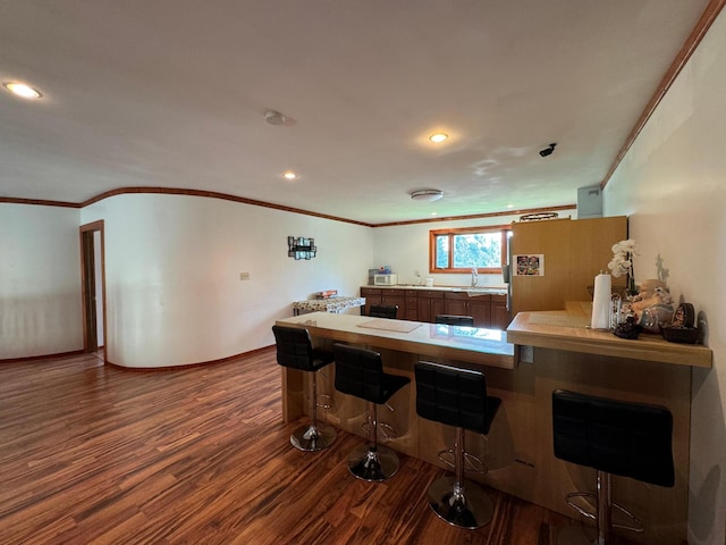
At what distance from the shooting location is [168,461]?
7.43 feet

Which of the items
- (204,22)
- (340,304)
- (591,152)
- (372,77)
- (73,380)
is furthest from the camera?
(340,304)

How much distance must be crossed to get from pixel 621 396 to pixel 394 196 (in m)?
3.62

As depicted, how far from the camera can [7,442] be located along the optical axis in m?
2.51

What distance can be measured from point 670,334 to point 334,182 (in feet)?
10.8

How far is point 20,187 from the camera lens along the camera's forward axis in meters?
3.96

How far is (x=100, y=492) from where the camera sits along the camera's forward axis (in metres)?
1.96

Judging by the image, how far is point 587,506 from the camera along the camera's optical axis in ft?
5.52

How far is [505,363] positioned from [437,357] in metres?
0.46

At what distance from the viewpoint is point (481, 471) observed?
1.98 m

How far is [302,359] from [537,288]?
2.18m

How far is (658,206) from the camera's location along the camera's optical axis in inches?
70.9

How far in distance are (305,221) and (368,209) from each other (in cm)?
123

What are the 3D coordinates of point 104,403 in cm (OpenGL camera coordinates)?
(-277, -141, -320)

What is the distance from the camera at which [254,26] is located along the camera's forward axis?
129cm

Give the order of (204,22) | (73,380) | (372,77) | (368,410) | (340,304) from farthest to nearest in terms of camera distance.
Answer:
(340,304) → (73,380) → (368,410) → (372,77) → (204,22)

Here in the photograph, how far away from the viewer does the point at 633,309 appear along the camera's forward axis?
1.49 m

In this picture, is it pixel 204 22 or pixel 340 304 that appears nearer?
pixel 204 22

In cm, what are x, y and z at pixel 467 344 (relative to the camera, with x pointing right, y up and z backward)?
(66, -46, -189)

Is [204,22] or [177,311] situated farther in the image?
[177,311]

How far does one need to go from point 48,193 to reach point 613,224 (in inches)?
273

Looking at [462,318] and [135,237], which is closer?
[462,318]

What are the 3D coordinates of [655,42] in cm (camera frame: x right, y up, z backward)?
(137, 108, -140)
